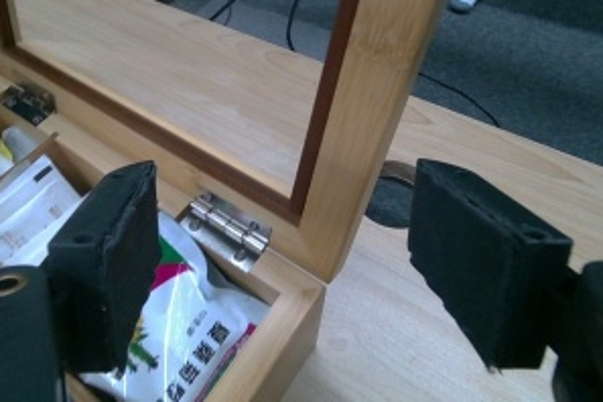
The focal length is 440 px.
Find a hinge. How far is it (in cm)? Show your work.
Location: (224, 230)
Endpoints: (189, 209), (261, 252)
Span in the image = sqrt((261 - 189)^2 + (252 - 209)^2) = 84 px
Real span ≈ 3.6 cm
Distance = focal length * real span / span in the image = 440 * 3.6 / 84 = 18.9 cm
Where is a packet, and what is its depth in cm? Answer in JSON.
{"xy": [202, 317], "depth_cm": 17.2}
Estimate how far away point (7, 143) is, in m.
0.254
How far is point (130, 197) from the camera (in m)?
0.083
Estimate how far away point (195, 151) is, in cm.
18.5
